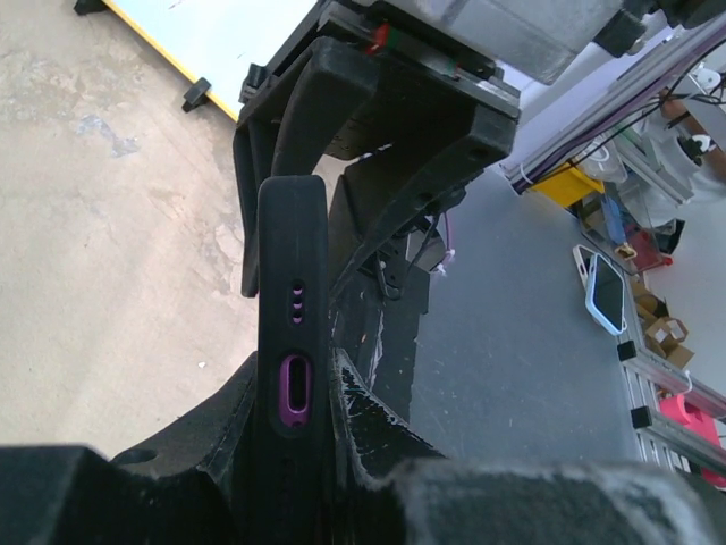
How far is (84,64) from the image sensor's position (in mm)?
475

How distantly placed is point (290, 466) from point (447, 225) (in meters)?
0.625

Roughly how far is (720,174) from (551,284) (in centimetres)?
91.0

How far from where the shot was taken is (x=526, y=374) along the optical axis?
64.4cm

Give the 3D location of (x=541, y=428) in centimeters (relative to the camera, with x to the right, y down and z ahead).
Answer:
(21.7, 19.1, 61.0)

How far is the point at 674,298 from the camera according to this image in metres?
2.596

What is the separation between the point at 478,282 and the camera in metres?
0.678

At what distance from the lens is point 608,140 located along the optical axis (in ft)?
2.713

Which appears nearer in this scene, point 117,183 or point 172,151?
point 117,183

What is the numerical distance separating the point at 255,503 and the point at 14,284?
1.164 feet

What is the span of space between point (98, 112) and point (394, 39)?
412 mm

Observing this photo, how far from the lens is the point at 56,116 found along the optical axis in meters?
0.429

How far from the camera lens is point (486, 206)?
0.790 m

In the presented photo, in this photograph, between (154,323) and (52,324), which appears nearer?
(52,324)

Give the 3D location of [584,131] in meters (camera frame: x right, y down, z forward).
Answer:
(0.354, -0.226, 0.809)

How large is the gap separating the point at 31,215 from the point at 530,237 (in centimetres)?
70.5

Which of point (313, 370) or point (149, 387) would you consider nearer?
point (313, 370)

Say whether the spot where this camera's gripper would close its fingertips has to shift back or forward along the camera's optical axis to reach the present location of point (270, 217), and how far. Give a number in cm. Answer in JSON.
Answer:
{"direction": "back", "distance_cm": 5.5}

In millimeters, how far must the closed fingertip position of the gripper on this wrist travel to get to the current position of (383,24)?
108

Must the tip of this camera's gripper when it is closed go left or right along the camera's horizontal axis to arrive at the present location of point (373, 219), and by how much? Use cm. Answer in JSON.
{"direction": "right", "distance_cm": 2.3}

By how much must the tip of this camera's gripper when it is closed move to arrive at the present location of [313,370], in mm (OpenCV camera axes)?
(10, -9, -59)

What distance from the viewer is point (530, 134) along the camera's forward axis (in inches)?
33.73

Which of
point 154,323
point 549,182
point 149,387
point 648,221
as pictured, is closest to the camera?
point 149,387

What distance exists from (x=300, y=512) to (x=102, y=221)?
0.397 meters

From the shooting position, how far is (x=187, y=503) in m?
0.045

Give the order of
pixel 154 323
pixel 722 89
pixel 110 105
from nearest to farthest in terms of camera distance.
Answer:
1. pixel 154 323
2. pixel 110 105
3. pixel 722 89

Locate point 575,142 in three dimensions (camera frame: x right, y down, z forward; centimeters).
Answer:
(34.5, -21.2, 82.1)
